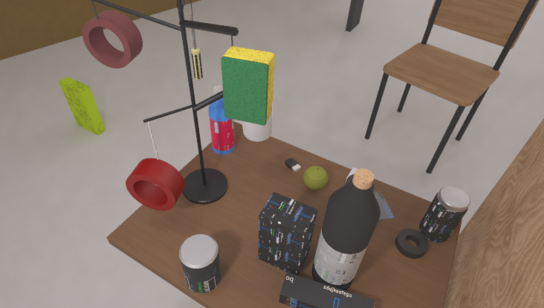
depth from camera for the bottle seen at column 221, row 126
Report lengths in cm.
93 centimetres
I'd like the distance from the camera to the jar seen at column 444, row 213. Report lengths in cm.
75 centimetres
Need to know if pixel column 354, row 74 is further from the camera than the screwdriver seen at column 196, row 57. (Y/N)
Y
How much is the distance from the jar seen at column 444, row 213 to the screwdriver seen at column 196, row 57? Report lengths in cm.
64 centimetres
